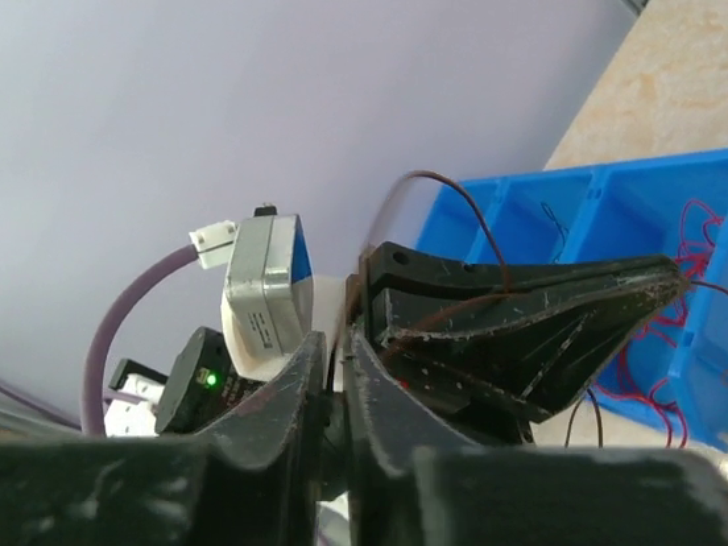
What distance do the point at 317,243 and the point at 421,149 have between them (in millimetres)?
216

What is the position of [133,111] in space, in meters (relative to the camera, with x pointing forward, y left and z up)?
(0.663, 0.302, 0.212)

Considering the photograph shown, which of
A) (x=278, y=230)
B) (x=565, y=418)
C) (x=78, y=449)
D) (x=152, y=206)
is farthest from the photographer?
(x=152, y=206)

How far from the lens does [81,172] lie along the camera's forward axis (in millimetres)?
667

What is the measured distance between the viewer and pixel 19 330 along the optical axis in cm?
70.5

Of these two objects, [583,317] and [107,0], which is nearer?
[583,317]

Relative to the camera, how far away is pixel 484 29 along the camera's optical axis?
771mm

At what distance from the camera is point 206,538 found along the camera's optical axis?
0.098 feet

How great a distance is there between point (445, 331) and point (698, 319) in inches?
11.99

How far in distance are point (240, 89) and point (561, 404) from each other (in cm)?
61.3

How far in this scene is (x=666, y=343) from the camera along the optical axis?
52.7cm

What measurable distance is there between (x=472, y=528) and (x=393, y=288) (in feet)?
0.607

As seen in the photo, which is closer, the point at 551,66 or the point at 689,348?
the point at 689,348

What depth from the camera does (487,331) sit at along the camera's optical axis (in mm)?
200

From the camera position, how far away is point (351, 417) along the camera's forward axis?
0.284ft

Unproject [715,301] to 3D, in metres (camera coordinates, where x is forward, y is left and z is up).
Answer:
(0.407, -0.274, -0.022)

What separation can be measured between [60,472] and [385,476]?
23mm

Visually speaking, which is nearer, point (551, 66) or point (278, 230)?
point (278, 230)

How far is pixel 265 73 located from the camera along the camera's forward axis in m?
0.697

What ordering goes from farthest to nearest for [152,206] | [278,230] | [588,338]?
[152,206]
[588,338]
[278,230]

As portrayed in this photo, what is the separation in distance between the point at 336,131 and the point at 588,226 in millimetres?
381

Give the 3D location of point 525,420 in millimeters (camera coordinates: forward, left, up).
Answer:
(236, -73, -67)

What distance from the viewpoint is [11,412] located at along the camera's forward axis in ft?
2.383
